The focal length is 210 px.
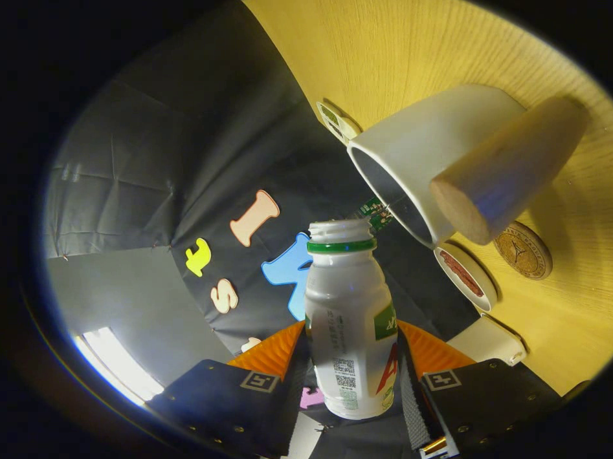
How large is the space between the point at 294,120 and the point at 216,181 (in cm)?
48.0

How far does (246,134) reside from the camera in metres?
0.843

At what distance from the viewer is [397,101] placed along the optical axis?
20.8 cm

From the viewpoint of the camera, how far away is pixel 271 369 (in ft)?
0.251

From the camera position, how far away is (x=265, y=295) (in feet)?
2.890

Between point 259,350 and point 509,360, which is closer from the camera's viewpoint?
point 259,350

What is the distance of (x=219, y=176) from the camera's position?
0.946 m

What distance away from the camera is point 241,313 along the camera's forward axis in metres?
0.931

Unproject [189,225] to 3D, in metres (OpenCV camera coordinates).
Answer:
(-0.651, -0.034, 1.046)

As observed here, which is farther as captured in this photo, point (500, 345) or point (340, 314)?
point (500, 345)

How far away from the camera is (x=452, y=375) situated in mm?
47

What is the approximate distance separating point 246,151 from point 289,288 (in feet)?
2.336

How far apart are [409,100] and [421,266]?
63.7cm

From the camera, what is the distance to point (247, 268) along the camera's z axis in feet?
3.027

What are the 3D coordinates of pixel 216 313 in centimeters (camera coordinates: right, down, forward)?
(-51.8, 50.1, 99.8)

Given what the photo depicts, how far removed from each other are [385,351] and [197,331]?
4.720 feet

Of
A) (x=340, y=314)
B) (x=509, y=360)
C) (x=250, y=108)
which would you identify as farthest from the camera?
(x=250, y=108)
